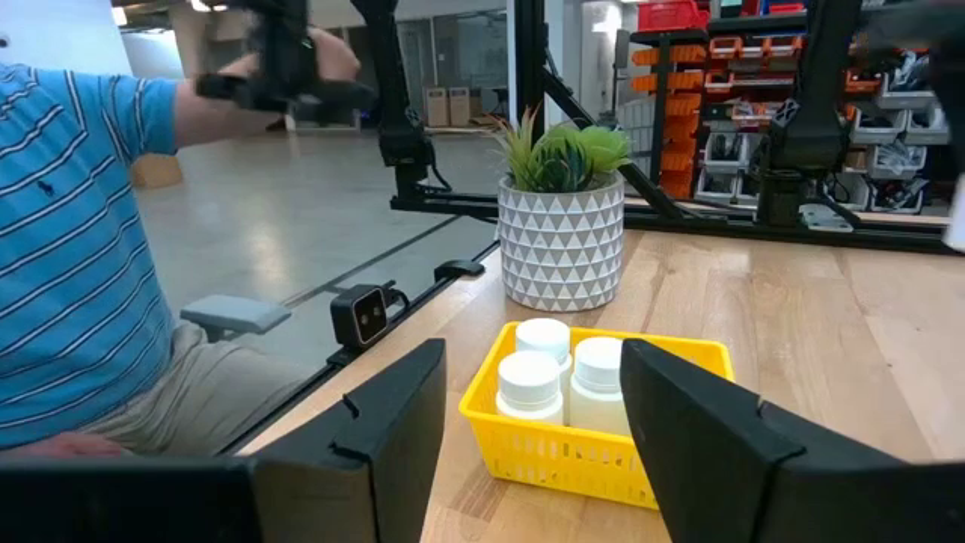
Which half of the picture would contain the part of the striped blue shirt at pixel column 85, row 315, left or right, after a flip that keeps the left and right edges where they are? left
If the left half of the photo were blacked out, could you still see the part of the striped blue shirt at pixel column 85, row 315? no
